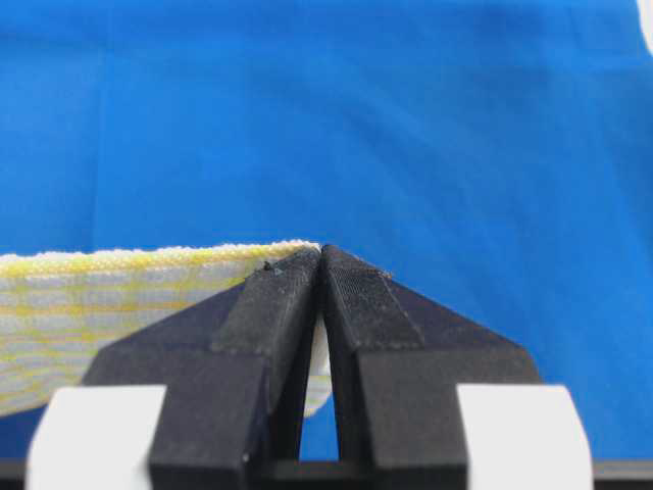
### What's the 3D distance the spot at pixel x=309, y=182 to the spot at pixel x=83, y=165?
[a] 2.4 inches
[b] 4.4 inches
[b]

### How far away does the spot at pixel x=494, y=366 sit from the point where this was shot?
[a] 0.8 inches
[b] 1.7 inches
[c] 3.5 inches
[d] 0.4 inches
[c]

### What distance separates the spot at pixel x=173, y=45 from the camera?
[a] 14.0 inches
[b] 54.8 inches
[c] 108.5 inches
[d] 27.7 inches
[a]

### Checking: how far is the spot at pixel x=209, y=118 from my camera right now?
[a] 4.9 inches
[b] 8.0 inches
[c] 13.3 inches
[c]

### the depth at the spot at pixel x=83, y=165?
[a] 21.1 inches
[b] 7.3 inches
[c] 12.5 inches
[d] 4.3 inches
[c]

